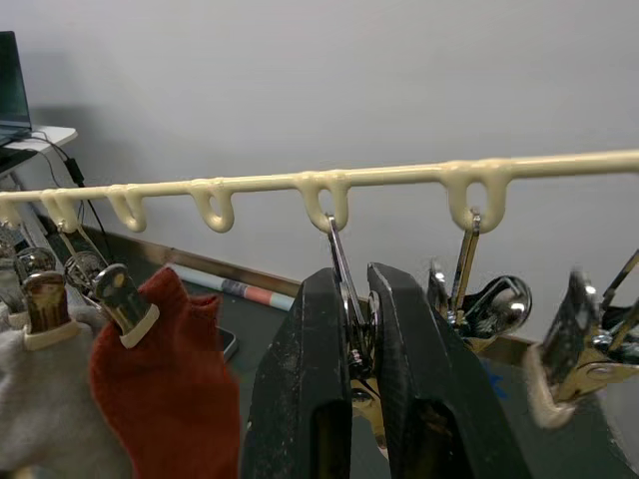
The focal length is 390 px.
<question>Judging by depth only, is the surface at x=290, y=333 nearer to the viewer than the surface at x=453, y=207?
a. Yes
b. No</question>
<answer>a.</answer>
<question>Which object, the surface at x=513, y=441 or the surface at x=373, y=300, has more distance to the camera?
a. the surface at x=513, y=441
b. the surface at x=373, y=300</question>
<answer>b.</answer>
<question>I'd like to know the distance between the surface at x=513, y=441 and the surface at x=328, y=324.
a. 2.1 centimeters
b. 3.4 centimeters
c. 1.3 centimeters
d. 5.4 centimeters</question>
<answer>b.</answer>
<question>Looking at this photo, what's the depth of the surface at x=304, y=336?
a. 6.9 centimeters
b. 14.7 centimeters</question>
<answer>a.</answer>
<question>What's the depth to the surface at x=335, y=172?
a. 19.1 centimeters
b. 10.7 centimeters
c. 34.3 centimeters</question>
<answer>b.</answer>
<question>Distance of the surface at x=290, y=333 relative to the surface at x=453, y=207?
a. 3.1 centimeters
b. 5.9 centimeters
c. 1.7 centimeters</question>
<answer>b.</answer>
<question>what's the real distance the surface at x=335, y=172 to the surface at x=373, y=300
a. 3.8 centimeters
b. 1.8 centimeters
c. 0.8 centimeters</question>
<answer>a.</answer>
<question>Please report the distance between the lens and the surface at x=328, y=324.
a. 4.2 centimeters
b. 7.1 centimeters</question>
<answer>b.</answer>
